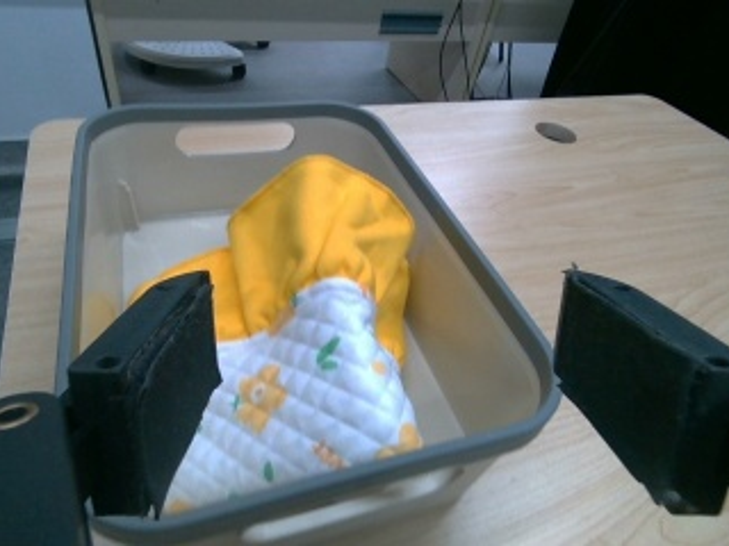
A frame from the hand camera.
What's the z-distance of the cloth @ (317,242) from the camera in centimeters?
It's about 23 centimeters away.

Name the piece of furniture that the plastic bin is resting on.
A wooden table.

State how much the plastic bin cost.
Can't tell from the photo.

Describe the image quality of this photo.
The photo is somewhat soft and grainy, but the main objects are still recognisable.

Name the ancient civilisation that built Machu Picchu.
The Inca.

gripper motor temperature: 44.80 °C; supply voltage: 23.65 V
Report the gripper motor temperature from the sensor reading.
The gripper motor temperature is 44.80 °C.

